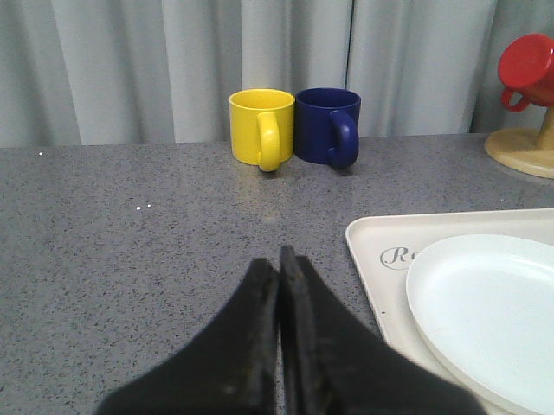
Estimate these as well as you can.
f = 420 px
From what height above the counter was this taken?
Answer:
The camera is at 257 mm.
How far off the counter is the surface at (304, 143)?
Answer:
Its height is 24 mm.
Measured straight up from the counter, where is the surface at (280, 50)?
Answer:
It's 132 mm up.
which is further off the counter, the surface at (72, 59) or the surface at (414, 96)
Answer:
The surface at (72, 59) is higher.
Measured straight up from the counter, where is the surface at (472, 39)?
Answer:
Its height is 143 mm.
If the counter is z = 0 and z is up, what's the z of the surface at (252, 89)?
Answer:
Its height is 81 mm.
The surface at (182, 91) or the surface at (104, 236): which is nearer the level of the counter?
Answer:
It's the surface at (104, 236).
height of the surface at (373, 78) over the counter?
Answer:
It's 91 mm up.
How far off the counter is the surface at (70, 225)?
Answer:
It's 0 mm up.
